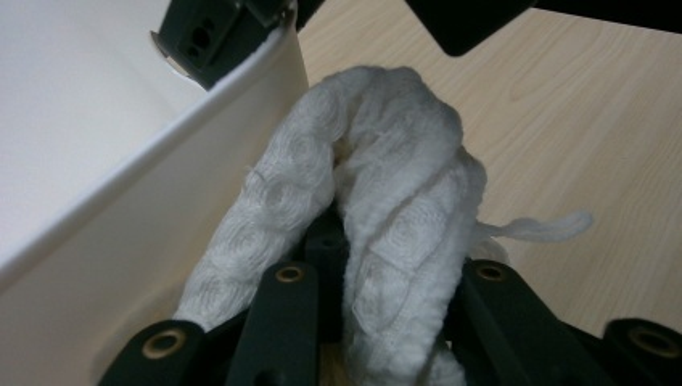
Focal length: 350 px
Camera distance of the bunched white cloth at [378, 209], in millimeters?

75 millimeters

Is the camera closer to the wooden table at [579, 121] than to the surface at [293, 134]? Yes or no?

no

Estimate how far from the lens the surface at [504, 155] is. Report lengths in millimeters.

227 millimeters

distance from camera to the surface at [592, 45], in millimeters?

275 millimeters

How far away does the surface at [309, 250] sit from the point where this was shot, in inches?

3 inches

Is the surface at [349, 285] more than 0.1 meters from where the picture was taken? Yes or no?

no

